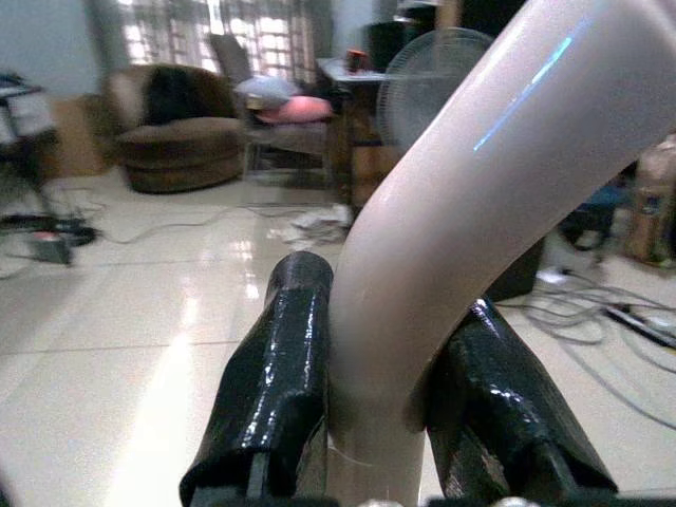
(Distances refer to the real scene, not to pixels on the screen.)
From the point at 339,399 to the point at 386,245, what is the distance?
0.029m

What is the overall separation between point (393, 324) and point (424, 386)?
13 mm

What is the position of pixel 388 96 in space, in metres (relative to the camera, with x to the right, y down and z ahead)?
(0.131, -0.403, 1.136)

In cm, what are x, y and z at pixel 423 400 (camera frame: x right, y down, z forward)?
(1.4, 2.5, 7.2)

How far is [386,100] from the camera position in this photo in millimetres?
1141

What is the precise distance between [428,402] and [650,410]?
1.156 m

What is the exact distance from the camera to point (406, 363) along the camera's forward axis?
6.6 centimetres

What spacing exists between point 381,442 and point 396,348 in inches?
0.85

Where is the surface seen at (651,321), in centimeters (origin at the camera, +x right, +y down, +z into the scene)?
(87.3, 20.3, 119.7)

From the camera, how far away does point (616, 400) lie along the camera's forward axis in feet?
3.190

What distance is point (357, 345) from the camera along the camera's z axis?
68 millimetres

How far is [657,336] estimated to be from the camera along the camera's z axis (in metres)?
1.142

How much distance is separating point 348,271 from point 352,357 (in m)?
0.014

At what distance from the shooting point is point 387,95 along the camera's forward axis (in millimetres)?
1135

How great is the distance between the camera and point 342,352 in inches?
2.80

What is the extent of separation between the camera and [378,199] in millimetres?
71

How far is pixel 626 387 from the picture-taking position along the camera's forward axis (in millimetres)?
1004

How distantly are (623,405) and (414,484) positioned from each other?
43.81 inches
